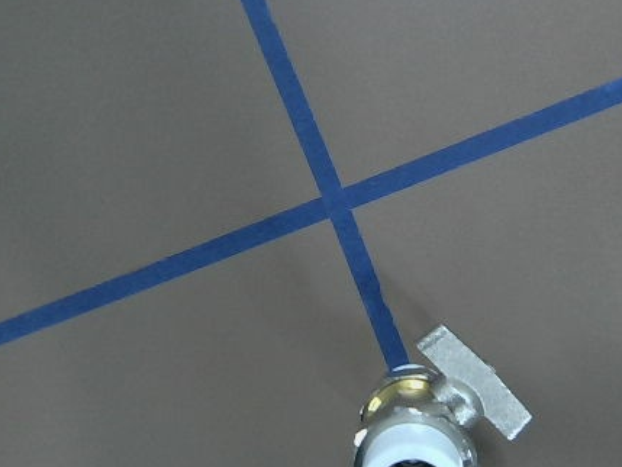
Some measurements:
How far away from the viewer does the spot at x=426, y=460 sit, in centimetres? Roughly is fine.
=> approx. 20 cm
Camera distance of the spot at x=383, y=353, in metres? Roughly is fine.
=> approx. 0.29 m
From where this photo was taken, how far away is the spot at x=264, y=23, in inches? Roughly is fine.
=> approx. 11 in
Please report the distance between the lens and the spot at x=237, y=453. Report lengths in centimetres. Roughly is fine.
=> approx. 31 cm
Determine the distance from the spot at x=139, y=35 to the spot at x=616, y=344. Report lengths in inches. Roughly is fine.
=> approx. 10 in
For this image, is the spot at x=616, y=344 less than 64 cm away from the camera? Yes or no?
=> yes
